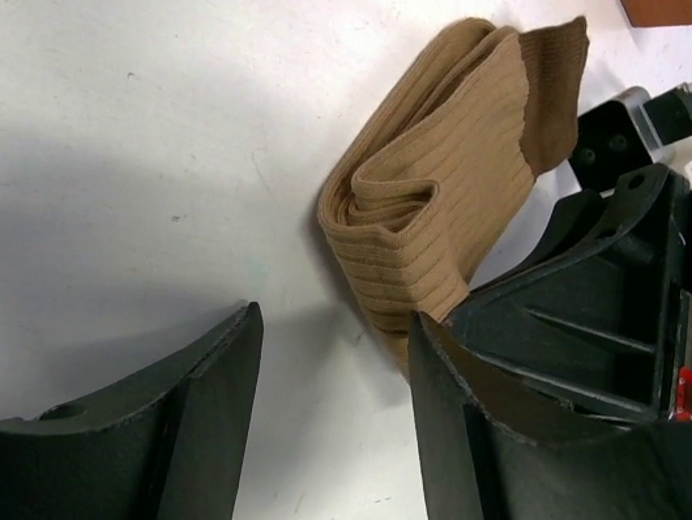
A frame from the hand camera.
point (98, 51) depth value: 11.0 centimeters
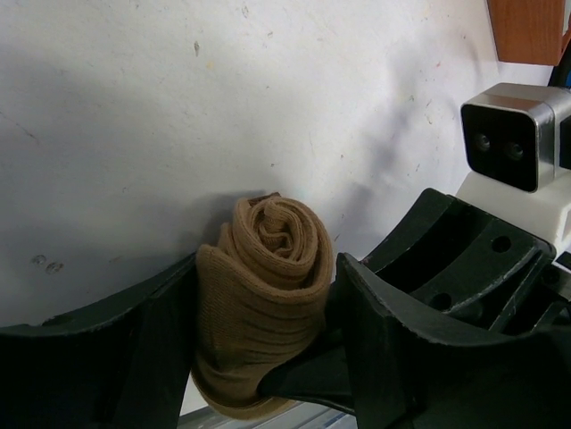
point (119, 32) depth value: 9.8 centimeters
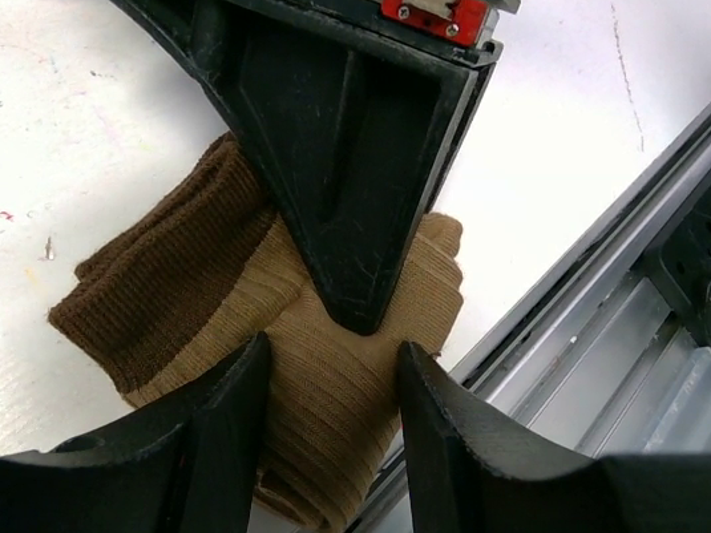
point (622, 501) depth value: 3.2 centimeters
